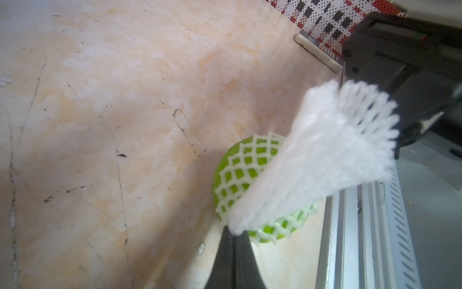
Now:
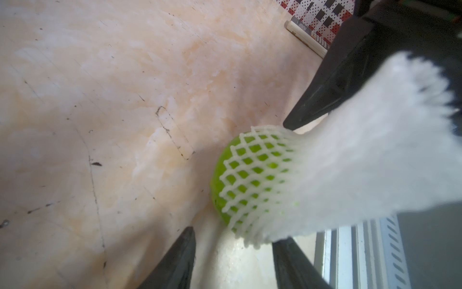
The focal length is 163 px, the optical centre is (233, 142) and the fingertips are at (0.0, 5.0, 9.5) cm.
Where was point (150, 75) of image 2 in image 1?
[169, 82]
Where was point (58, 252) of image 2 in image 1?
[89, 227]
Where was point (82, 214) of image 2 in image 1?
[109, 197]
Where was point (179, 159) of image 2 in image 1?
[192, 155]
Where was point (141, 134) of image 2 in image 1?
[160, 132]
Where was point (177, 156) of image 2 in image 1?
[190, 153]
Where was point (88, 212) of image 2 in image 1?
[114, 196]
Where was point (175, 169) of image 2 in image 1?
[188, 164]
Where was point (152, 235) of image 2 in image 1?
[167, 221]
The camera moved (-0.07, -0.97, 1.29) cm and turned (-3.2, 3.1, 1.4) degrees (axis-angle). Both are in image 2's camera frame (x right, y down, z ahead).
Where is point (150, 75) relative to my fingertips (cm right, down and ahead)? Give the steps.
In image 1: (169, 82)
Lens distortion: small
Without the rotation = (169, 82) rotated by (3.2, -3.1, -1.4) degrees = (155, 72)
Shift in x = 155 − 150 = 5 px, too small to triangulate
Depth by eye ≈ 17.2 cm
Right of the camera ≈ -8.8 cm
Down from the camera ≈ -6.7 cm
From the fingertips = (right, down, depth) − fingertips = (-8.8, -6.7, 17.2) − (0.0, 5.0, 9.5) = (-8.8, -11.7, 7.7) cm
Between the fingers? no
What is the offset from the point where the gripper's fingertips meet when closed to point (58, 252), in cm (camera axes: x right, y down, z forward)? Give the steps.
In image 1: (89, 227)
Lens distortion: small
Without the rotation = (89, 227) rotated by (3.2, -3.1, -1.4) degrees = (79, 223)
Shift in y = 223 − 252 = -29 px
Pixels from centre = 223 − 142 = 81 px
Depth = (focal length × move down − pixels from centre × move ahead) / shift = (163 × (-0.97) − 81 × 1.29) / (-29) = (-158.11 − 104.49) / (-29) = -262.6 / (-29) = 9.1 cm
Right of the camera ≈ -9.9 cm
Down from the camera ≈ 5.7 cm
From the fingertips = (right, down, depth) − fingertips = (-9.9, 5.7, 9.1) − (0.0, 5.0, 9.5) = (-9.9, 0.7, -0.4) cm
Between the fingers? no
